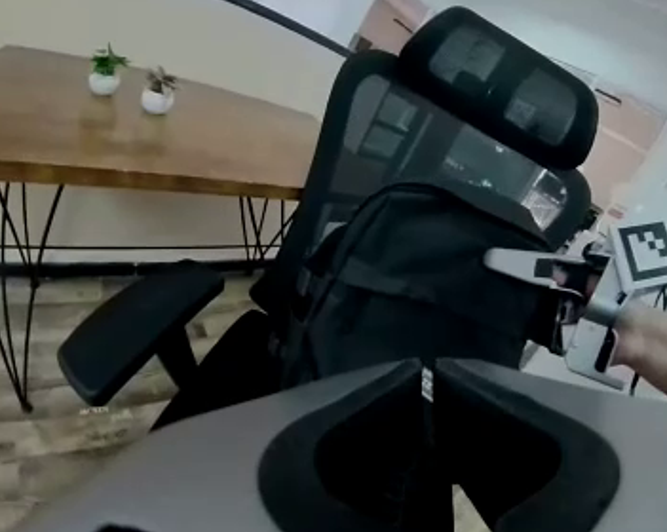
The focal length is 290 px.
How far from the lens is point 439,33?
13.16 inches

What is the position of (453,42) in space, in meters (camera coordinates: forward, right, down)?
(0.341, 0.169, -0.354)

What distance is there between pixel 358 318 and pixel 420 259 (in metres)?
0.096

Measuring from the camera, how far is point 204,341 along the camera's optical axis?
106.8 cm

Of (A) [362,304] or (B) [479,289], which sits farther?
(A) [362,304]

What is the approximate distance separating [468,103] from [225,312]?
1.117 metres

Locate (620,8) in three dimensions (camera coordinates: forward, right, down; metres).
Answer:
(1.036, 2.347, -2.257)

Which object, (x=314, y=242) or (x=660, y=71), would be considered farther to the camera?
(x=660, y=71)

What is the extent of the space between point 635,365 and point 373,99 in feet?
1.699

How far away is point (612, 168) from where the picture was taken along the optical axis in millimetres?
1918

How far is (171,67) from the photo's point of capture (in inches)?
28.76

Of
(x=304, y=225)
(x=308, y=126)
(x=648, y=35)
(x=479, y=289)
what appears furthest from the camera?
(x=648, y=35)

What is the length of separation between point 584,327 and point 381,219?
0.227 m

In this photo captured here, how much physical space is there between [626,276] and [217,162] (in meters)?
0.561

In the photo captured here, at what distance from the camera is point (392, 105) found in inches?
16.88

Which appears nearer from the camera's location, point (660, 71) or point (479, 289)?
point (479, 289)

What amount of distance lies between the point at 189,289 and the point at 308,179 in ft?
0.833

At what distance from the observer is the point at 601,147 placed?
1.989 metres

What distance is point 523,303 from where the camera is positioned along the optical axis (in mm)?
263

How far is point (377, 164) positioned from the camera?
469 millimetres

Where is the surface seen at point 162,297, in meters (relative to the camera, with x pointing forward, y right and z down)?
(0.373, -0.222, 0.044)

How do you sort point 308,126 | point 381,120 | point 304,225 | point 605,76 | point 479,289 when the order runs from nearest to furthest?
point 479,289, point 381,120, point 304,225, point 308,126, point 605,76

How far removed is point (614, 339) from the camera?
7.06 inches
